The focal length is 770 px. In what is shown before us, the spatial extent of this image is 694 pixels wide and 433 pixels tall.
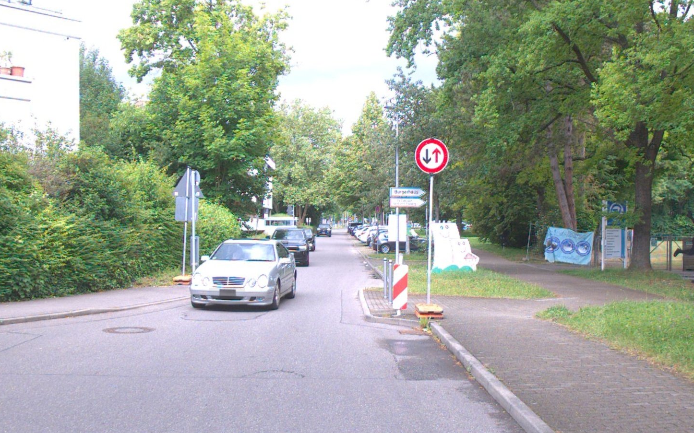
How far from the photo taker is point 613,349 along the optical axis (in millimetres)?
9103

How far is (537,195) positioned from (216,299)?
127 ft

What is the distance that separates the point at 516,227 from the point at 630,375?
5022cm

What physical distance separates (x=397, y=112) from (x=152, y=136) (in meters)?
13.9

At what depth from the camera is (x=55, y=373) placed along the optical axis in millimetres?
8337

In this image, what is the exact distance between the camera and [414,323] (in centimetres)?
1281

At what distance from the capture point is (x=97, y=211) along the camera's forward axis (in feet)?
58.1

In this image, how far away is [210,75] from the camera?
3513 cm

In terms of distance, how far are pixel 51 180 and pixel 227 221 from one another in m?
13.6

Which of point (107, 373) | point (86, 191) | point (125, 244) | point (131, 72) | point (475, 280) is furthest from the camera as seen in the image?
point (131, 72)

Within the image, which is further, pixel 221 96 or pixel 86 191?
pixel 221 96

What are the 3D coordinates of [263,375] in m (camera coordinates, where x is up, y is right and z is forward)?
(-1.64, -0.91, 8.37)

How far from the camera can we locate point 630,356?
28.8ft

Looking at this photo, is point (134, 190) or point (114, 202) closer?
point (114, 202)

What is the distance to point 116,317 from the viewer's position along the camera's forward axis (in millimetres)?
13551

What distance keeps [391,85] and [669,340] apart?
2315cm

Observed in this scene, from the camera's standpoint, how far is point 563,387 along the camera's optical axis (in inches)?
283

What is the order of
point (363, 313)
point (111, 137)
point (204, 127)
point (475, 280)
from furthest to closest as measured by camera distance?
point (111, 137)
point (204, 127)
point (475, 280)
point (363, 313)

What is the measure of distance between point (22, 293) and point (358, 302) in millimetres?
6834

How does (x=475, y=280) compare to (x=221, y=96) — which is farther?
(x=221, y=96)

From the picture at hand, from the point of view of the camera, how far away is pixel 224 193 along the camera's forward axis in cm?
3682

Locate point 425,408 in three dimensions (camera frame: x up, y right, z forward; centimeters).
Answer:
(-162, 70, 680)

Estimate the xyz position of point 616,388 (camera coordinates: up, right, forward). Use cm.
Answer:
(-150, 246, 699)
